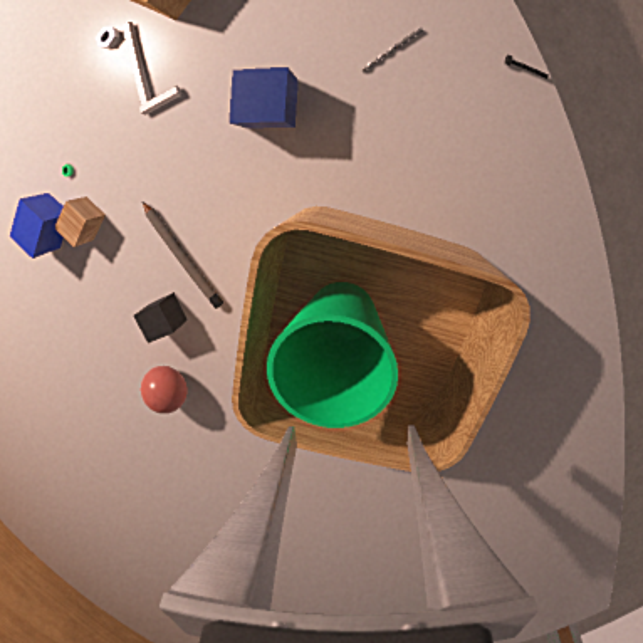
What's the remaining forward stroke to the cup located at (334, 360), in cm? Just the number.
8.9
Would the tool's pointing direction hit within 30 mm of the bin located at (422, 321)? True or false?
false
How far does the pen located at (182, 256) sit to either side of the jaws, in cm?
left 12.3
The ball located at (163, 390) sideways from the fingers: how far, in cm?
left 14.7
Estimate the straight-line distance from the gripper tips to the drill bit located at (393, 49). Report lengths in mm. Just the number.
227
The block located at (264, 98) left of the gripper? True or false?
true
